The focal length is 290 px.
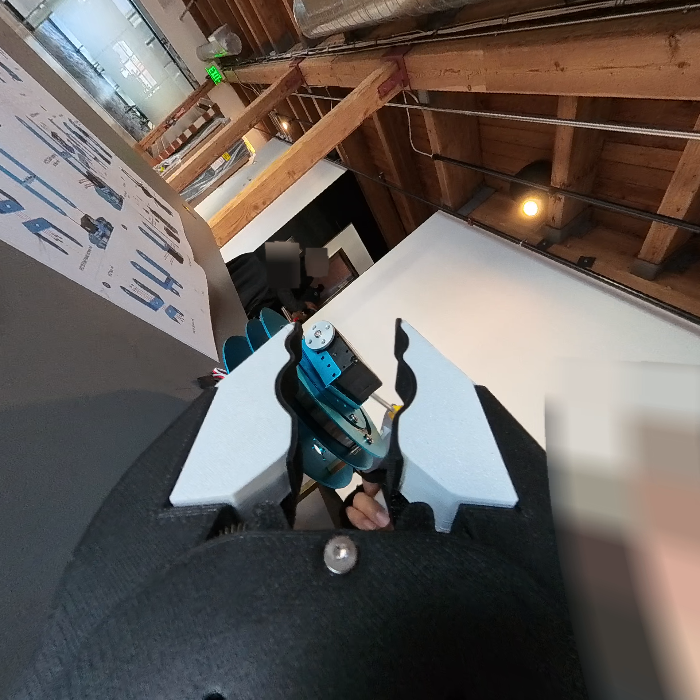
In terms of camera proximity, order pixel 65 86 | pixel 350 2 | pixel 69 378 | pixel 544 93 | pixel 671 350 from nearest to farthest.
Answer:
1. pixel 69 378
2. pixel 65 86
3. pixel 544 93
4. pixel 671 350
5. pixel 350 2

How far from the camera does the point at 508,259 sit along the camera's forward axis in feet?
8.60

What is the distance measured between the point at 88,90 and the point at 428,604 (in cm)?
762.1

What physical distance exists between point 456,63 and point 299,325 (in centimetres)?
262.3

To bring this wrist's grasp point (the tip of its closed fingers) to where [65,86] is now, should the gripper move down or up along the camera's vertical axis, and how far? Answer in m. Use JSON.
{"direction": "up", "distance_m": 0.407}

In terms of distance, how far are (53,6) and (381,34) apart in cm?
546.5

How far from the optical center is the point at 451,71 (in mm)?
1959

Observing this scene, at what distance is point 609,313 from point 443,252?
148.4 centimetres

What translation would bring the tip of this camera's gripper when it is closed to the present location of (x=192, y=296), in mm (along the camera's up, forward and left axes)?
(40, 142, 157)

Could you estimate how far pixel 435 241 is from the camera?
3151 millimetres

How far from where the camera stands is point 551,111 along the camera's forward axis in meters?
2.14

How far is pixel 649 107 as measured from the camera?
170.6 centimetres

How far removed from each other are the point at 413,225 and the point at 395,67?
255.0 cm

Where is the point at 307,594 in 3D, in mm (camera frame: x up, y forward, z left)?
(-38, 46, 7)

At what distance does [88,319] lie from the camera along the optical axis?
0.16 metres

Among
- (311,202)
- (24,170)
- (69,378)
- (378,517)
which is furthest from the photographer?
(311,202)

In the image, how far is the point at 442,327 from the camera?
2563 millimetres

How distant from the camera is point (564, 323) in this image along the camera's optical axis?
211.9 cm

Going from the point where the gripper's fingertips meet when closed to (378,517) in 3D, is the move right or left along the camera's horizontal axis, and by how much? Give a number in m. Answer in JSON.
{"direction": "right", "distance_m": 0.029}

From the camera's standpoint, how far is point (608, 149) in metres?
2.03

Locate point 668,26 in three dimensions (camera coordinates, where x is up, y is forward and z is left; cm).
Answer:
(121.3, 110.2, -119.4)

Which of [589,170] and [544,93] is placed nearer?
[544,93]

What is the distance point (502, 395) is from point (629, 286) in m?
1.08

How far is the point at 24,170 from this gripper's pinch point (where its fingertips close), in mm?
242

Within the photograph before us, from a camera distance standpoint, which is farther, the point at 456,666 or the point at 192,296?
the point at 192,296

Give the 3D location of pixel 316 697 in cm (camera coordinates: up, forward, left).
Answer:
(-4.4, 3.7, 0.4)
